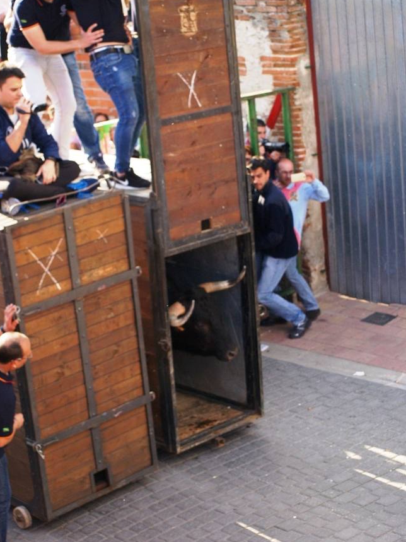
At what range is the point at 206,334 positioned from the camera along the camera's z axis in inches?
379

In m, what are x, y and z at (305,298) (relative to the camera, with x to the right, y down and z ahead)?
(1.15, 0.31, 11.97)

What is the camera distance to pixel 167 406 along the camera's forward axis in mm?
8933

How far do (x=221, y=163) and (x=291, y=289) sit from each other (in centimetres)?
398

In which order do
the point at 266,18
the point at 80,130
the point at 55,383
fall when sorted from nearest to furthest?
the point at 55,383 → the point at 80,130 → the point at 266,18

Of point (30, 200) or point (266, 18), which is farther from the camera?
point (266, 18)

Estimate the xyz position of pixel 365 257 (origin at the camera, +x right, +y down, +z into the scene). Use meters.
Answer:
(1.89, -0.15, 12.36)

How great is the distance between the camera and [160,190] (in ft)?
27.9

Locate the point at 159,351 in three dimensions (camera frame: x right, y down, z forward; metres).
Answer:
(-0.36, 0.67, 8.85)

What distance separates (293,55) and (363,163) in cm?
150

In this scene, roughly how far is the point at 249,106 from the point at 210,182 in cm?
331

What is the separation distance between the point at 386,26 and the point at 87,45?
3716mm

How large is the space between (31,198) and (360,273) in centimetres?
545

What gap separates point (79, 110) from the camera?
1019 centimetres

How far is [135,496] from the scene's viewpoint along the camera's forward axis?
338 inches

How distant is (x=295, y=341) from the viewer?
11648 mm

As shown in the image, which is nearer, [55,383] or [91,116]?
[55,383]

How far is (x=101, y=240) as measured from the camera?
26.6 ft

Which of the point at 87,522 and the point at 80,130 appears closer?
the point at 87,522

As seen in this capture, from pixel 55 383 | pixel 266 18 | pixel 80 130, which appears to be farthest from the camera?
pixel 266 18

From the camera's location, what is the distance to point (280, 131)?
12.6 metres

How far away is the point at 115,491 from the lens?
8.67 meters

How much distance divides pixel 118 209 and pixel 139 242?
63 centimetres
